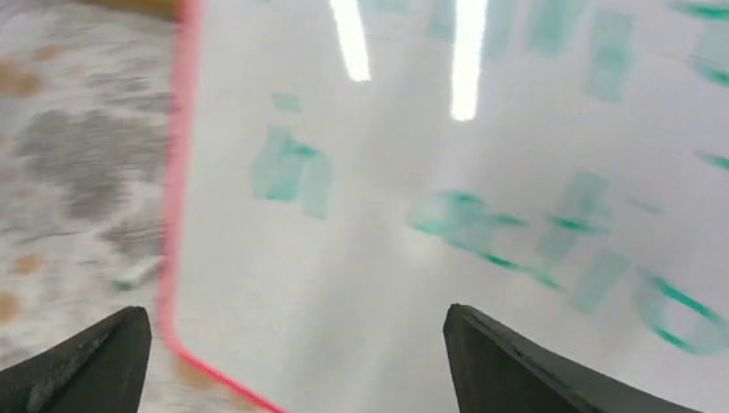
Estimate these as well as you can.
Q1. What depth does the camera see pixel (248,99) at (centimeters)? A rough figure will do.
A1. Around 28 centimeters.

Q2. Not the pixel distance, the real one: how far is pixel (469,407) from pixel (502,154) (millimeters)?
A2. Close to 134 millimeters.

